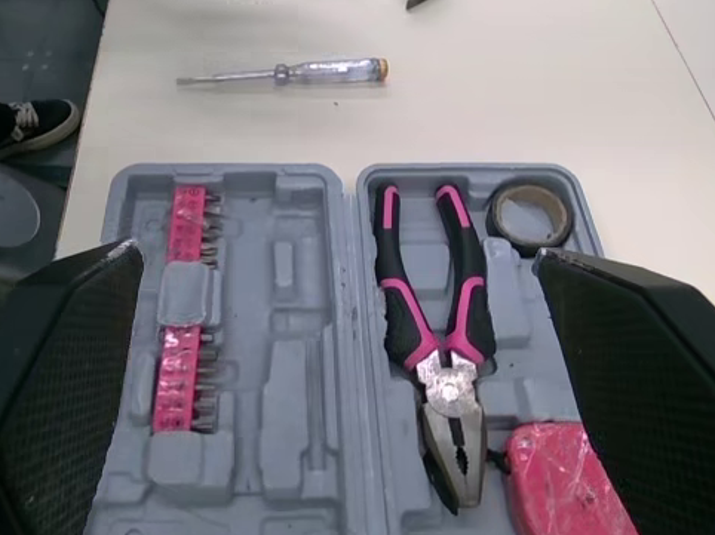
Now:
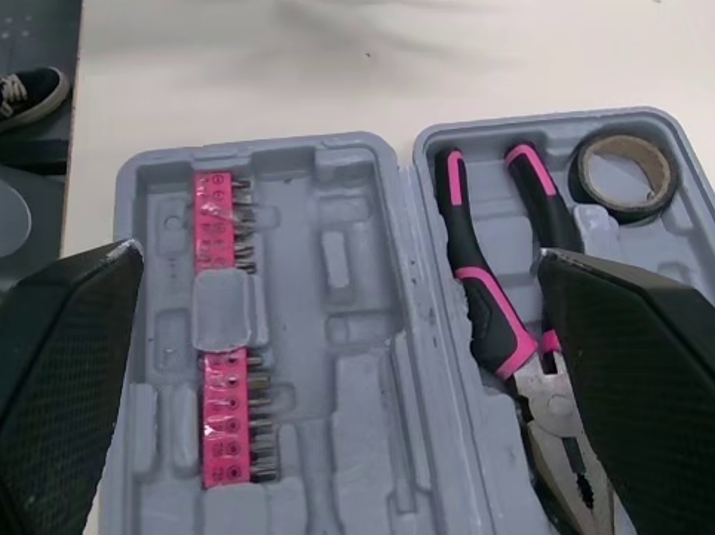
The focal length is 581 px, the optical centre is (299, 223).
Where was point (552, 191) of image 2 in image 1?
[466, 224]
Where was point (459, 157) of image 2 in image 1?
[394, 191]
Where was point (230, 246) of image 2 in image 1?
[197, 245]
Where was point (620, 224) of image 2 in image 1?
[521, 255]
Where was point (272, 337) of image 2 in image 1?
[223, 321]
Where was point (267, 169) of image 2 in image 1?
[237, 188]
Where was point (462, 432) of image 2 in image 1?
[368, 406]
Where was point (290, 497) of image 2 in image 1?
[221, 446]
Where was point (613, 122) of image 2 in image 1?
[524, 174]
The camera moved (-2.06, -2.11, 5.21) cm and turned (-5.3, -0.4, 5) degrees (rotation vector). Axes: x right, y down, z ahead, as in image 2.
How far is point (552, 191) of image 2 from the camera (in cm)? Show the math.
In image 1: (466, 224)
Lens distortion: small
With the camera's turn undone = (466, 224) rotated by (5.3, 0.4, -5) degrees = (468, 155)
Parallax in x = 468 − 552 = -84 px
Pixels from centre = 468 − 299 = 169 px
Depth = (focal length × move right − pixels from centre × move ahead) ÷ parallax = (581 × (-2.06) − 169 × 5.21) ÷ (-84) = (-1196.86 − 880.49) ÷ (-84) = -2077.35 ÷ (-84) = 24.7 cm
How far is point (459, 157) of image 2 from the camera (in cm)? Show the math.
In image 1: (394, 191)
Lens distortion: small
With the camera's turn undone = (394, 191) rotated by (5.3, 0.4, -5) degrees = (394, 128)
Parallax in x = 394 − 459 = -65 px
Pixels from centre = 394 − 299 = 95 px
Depth = (focal length × move right − pixels from centre × move ahead) ÷ parallax = (581 × (-2.06) − 95 × 5.21) ÷ (-65) = (-1196.86 − 494.95) ÷ (-65) = -1691.81 ÷ (-65) = 26.0 cm
